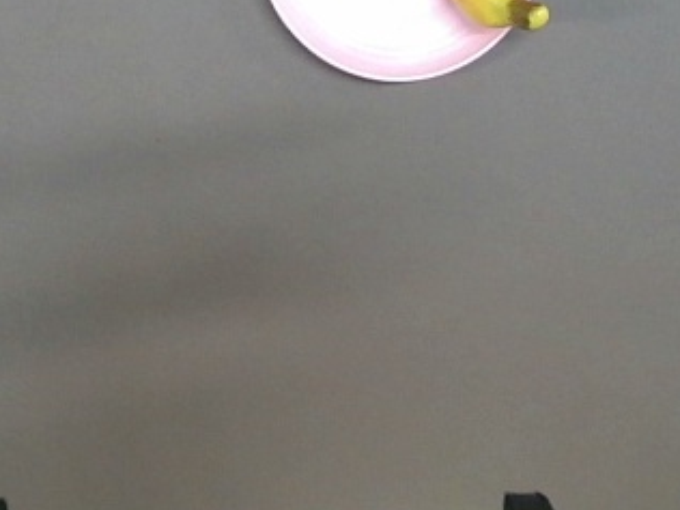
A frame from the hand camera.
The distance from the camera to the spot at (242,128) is 23.9 inches.
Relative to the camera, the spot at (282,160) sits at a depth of 24.2 inches.
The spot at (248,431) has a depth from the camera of 27.0 inches.
